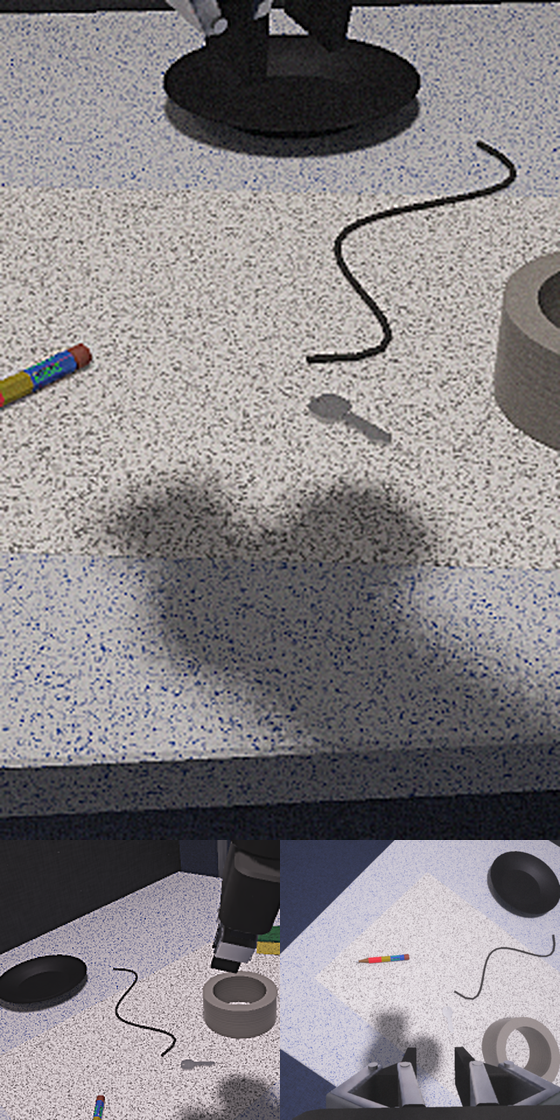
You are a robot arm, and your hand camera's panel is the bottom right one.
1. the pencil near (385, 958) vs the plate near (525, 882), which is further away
The plate is the farther one.
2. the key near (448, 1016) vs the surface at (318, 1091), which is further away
The surface at (318, 1091) is the farther one.
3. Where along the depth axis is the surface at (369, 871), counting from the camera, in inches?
Approximately 15.4 inches.
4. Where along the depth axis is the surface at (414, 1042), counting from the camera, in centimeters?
Estimated at 31.2 centimeters.
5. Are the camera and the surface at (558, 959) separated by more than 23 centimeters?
yes
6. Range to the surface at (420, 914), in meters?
About 0.381 meters.
